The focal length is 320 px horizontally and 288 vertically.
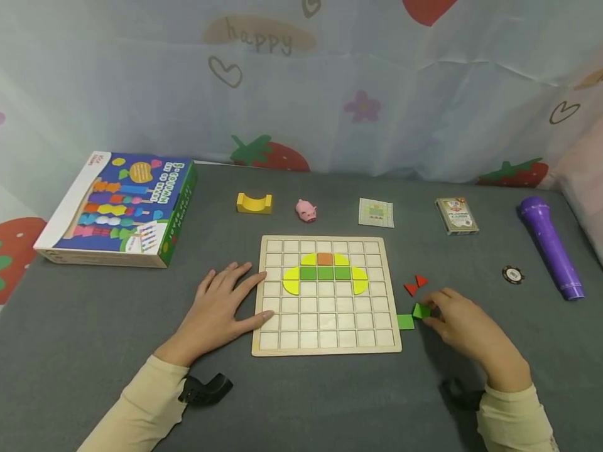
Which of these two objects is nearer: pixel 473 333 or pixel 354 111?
pixel 473 333

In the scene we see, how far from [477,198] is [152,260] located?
0.646 meters

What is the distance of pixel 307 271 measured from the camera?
547 millimetres

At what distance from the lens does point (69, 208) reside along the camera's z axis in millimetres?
544

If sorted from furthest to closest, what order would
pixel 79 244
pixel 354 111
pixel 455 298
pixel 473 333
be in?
pixel 354 111, pixel 79 244, pixel 455 298, pixel 473 333

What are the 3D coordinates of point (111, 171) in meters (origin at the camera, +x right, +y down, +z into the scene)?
(-0.325, -0.106, 0.592)

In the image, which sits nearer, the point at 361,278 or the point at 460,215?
the point at 361,278

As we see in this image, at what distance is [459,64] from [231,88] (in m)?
0.375

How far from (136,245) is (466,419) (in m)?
0.537

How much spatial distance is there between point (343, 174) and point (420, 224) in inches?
8.44

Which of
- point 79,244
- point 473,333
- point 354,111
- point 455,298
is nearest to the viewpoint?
point 473,333

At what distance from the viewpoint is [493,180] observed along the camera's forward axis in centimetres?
71.2

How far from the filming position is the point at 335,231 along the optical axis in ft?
1.970

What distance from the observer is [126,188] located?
1.872 feet

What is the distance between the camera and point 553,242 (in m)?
0.570

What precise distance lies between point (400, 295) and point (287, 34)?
46.7cm

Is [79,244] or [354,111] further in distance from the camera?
[354,111]

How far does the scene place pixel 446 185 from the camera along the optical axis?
28.00 inches

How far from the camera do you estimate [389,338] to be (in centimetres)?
48.5

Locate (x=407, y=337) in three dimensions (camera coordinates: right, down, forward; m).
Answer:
(0.165, 0.193, 0.487)

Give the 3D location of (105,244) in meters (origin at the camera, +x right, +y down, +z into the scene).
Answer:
(-0.288, 0.031, 0.509)

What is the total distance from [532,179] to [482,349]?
1.738 ft

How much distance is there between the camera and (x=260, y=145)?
25.69 inches
